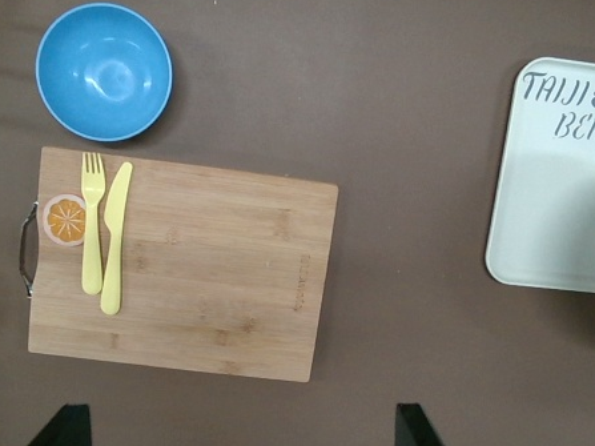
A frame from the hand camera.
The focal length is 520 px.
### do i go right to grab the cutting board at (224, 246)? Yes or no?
no

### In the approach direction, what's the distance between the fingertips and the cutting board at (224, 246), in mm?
426 millimetres

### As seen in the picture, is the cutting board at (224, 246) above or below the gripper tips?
above

